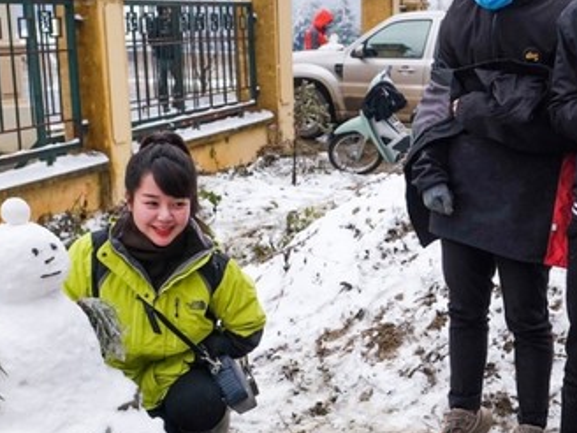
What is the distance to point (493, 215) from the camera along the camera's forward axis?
335 centimetres

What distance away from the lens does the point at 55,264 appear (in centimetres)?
277

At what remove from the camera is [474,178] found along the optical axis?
11.2ft

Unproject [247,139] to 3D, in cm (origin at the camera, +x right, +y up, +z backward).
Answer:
(-44, 82, -1106)

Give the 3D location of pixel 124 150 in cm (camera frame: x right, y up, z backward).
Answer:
(-137, 55, -865)

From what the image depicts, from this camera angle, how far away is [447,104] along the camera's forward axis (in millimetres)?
3487

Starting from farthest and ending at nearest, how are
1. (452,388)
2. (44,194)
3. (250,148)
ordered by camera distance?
(250,148) > (44,194) > (452,388)

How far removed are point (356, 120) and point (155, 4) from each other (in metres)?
2.35

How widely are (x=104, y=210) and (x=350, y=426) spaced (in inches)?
189

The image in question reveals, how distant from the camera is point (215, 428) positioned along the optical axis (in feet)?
11.2

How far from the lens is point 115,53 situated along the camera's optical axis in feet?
27.9

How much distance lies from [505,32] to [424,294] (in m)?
1.92

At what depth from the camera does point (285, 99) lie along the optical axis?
38.7ft

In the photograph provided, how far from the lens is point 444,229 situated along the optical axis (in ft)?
11.5

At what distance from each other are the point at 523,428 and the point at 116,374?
4.88 feet

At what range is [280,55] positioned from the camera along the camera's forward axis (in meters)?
11.5

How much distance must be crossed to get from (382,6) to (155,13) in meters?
7.05

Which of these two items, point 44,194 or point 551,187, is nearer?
point 551,187

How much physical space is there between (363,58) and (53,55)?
5.16 metres

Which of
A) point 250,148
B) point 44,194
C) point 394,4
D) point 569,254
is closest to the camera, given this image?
point 569,254

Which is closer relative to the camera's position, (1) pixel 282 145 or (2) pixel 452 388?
(2) pixel 452 388

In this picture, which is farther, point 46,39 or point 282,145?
point 282,145

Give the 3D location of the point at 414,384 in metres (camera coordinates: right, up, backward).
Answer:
(0.55, -0.74, -4.37)
